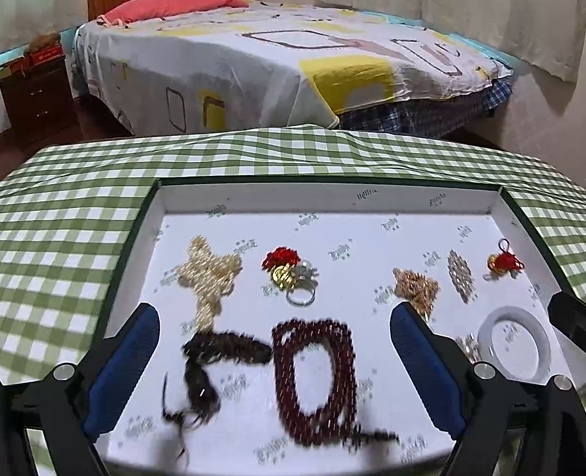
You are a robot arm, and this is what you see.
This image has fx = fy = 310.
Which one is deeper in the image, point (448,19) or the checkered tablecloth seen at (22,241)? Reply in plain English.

Comparing the checkered tablecloth seen at (22,241) with point (448,19), the object at greater depth is point (448,19).

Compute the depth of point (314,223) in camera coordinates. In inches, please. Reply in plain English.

The z-distance from the camera to point (314,223) is 10.1 in.

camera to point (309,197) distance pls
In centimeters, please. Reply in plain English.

Looking through the camera, point (309,197) is about 25.8 cm away.

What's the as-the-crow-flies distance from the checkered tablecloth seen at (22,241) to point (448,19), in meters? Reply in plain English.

The checkered tablecloth seen at (22,241) and point (448,19) are 1.831 m apart.

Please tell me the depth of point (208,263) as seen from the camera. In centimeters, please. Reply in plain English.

Point (208,263) appears at a camera distance of 20.0 cm.

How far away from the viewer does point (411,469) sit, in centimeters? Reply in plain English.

Point (411,469) has a depth from the camera of 12.6 cm.

